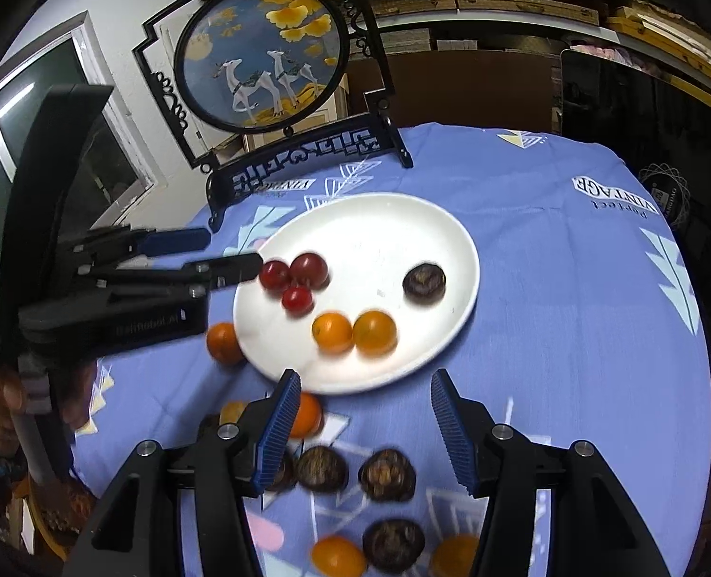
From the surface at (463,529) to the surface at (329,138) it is 57.7 cm.
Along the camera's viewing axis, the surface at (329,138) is 49.0 cm out.
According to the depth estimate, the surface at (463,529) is 14.2 cm from the camera.
